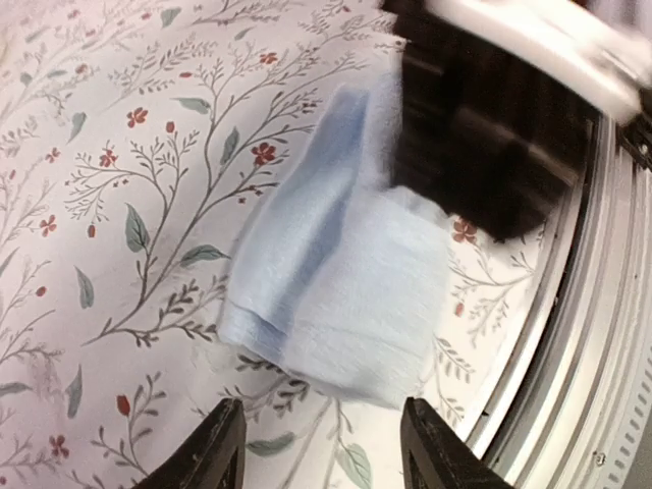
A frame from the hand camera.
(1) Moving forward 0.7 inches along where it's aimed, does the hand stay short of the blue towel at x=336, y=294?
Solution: yes
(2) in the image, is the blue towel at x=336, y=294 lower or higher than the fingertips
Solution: higher
